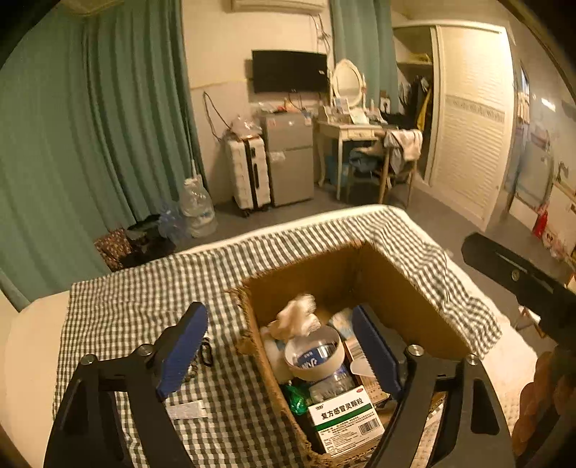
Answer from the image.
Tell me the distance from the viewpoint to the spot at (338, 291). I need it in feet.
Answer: 1.3 ft
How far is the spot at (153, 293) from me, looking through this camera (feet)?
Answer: 1.5 ft
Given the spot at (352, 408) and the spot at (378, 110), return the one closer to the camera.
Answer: the spot at (352, 408)
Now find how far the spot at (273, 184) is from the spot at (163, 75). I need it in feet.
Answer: 4.7 ft
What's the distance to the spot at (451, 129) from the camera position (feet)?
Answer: 4.7 ft
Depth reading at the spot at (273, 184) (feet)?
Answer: 5.9 ft
